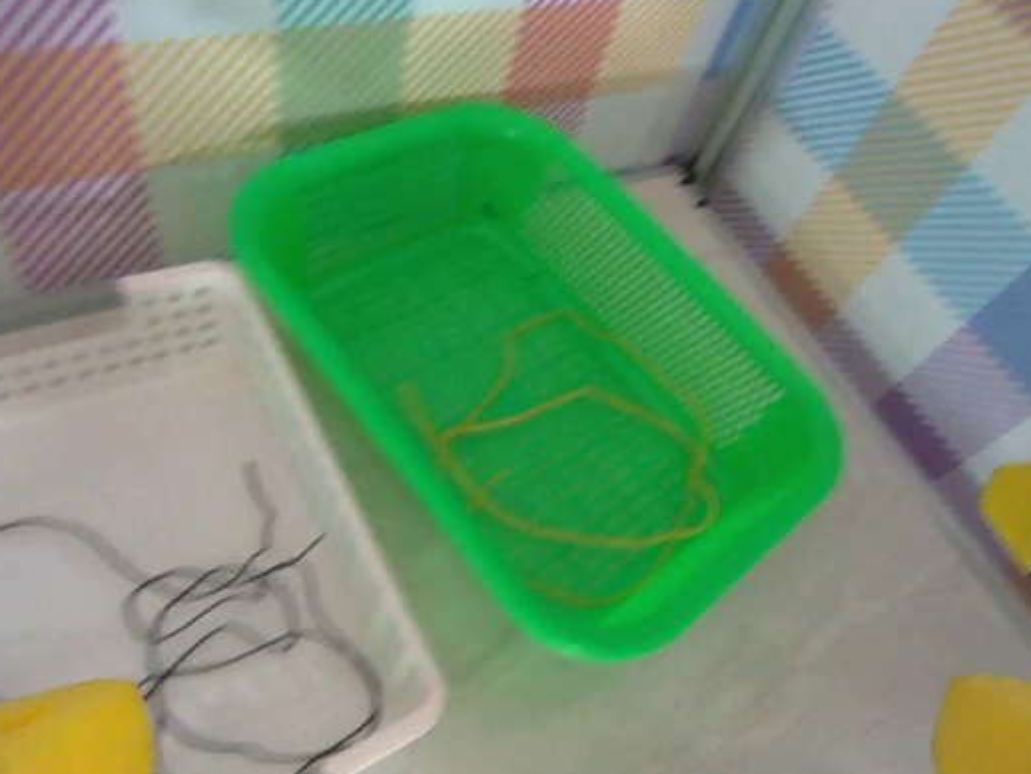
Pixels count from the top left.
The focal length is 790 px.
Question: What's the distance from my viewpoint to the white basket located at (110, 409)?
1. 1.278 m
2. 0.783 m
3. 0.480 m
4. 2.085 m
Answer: 3

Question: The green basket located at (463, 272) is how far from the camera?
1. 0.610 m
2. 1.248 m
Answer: 1

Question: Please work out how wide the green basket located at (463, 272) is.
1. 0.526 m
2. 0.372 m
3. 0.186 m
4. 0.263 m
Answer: 2

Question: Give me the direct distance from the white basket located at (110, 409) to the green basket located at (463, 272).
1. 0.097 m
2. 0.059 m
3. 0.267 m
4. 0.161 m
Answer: 3

